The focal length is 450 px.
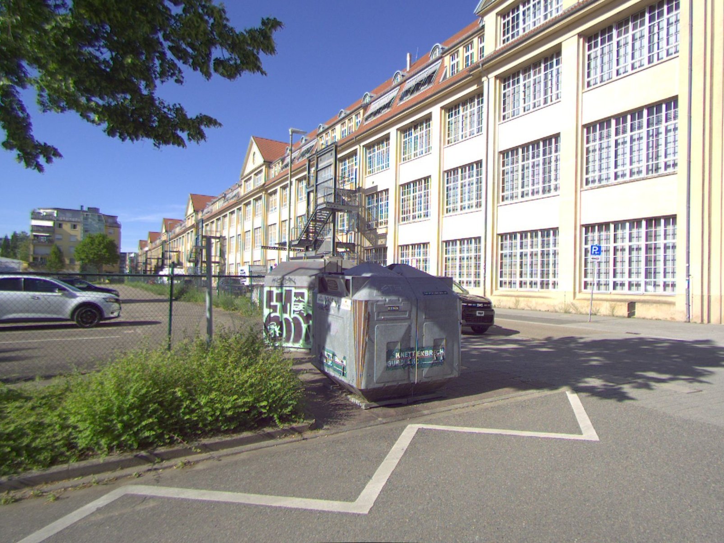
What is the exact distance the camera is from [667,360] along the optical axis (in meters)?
8.97

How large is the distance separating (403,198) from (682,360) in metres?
31.4

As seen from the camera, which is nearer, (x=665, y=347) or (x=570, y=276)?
(x=665, y=347)

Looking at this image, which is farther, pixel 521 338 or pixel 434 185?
pixel 434 185

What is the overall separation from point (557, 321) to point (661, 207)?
8459mm

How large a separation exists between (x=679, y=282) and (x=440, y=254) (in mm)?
17309

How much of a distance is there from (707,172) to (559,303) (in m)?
8.93

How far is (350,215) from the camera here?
47.5m

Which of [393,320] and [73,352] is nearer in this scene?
[393,320]

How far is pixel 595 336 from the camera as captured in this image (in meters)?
12.4

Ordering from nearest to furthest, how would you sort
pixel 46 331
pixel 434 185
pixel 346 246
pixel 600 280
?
pixel 46 331 < pixel 600 280 < pixel 434 185 < pixel 346 246

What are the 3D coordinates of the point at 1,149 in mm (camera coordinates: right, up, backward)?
(-3759, 1226, -4738)

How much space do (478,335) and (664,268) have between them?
47.6 ft

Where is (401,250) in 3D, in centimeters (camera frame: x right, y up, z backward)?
(362, 178, -4030)

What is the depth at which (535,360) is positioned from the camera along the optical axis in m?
8.12

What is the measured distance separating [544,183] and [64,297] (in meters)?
24.3

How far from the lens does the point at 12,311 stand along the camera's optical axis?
1349 centimetres

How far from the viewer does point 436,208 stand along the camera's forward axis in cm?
3475

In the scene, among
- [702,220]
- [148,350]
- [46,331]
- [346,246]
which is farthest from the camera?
[346,246]

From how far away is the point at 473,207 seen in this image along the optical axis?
103 ft

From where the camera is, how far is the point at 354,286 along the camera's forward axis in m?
5.17

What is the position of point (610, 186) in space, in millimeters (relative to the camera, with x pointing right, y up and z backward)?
(12793, 4215, -22631)

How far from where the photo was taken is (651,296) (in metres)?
20.5
